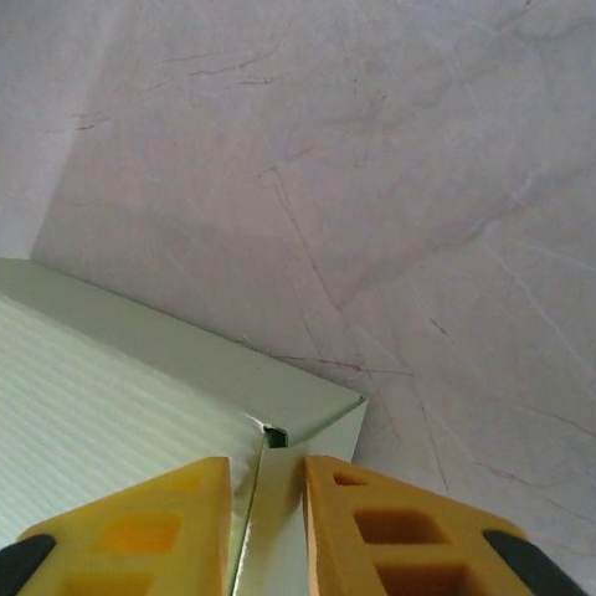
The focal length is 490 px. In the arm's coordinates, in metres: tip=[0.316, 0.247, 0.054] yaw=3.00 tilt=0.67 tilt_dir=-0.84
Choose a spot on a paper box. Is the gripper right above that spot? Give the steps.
Paper box: pixel (57, 394)
Spot straight below the gripper: (270, 480)
Gap right in the picture ≈ -0.067 m
Gap up in the picture ≈ 0.009 m
Picture right, in the arm's axes = (cos(yaw), sin(yaw)) = (cos(3.00), sin(3.00)) = (-0.990, 0.141)
Picture up, in the arm's axes = (-sin(yaw), cos(yaw)) = (-0.141, -0.990)
Move = gap right * picture right + gap up * picture up = -0.067 * (-0.990, 0.141) + 0.009 * (-0.141, -0.990) = (0.065, -0.018) m
Goal = tip + move = (0.316, 0.247) + (0.065, -0.018) = (0.381, 0.229) m
Distance to move = sqrt(0.065^2 + (-0.018)^2) = 0.067 m
Lined up (within 0.02 m)? 0.067 >= 0.02, so no
